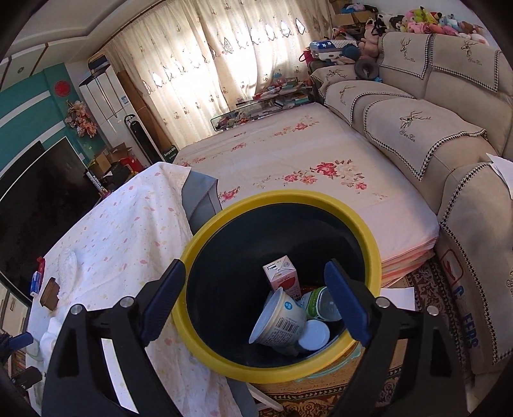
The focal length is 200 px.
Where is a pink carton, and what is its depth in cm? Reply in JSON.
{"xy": [282, 279], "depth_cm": 30.7}
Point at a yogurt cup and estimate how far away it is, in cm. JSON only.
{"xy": [278, 320], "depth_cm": 21.0}
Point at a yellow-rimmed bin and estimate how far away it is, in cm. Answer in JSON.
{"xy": [369, 237], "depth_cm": 17.2}
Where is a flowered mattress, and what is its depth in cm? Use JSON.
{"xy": [304, 166], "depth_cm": 113.0}
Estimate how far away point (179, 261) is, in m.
0.108
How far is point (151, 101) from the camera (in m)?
2.200
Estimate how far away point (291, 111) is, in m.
1.945
